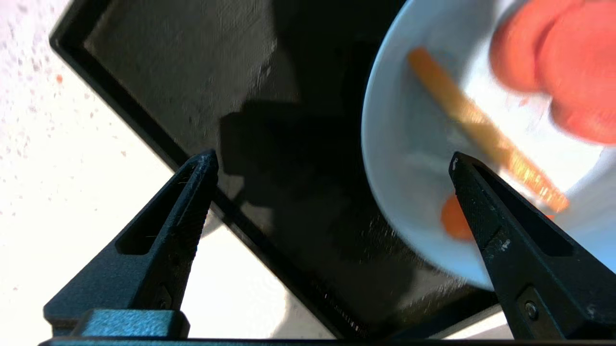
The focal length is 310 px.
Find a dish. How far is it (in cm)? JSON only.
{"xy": [409, 144], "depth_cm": 14.4}
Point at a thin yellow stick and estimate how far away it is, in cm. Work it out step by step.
Location: (481, 130)
Edge pixels: (409, 54), (561, 211)
Size in pixels = sqrt((561 - 409)^2 + (211 - 54)^2) = 219 px
True size ≈ 9.8 cm
Distance from the camera = focal length * true size / size in pixels = 310 * 9.8 / 219 = 13.9 cm
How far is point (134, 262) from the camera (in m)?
0.073
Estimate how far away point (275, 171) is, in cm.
16.7
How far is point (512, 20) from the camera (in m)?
0.116
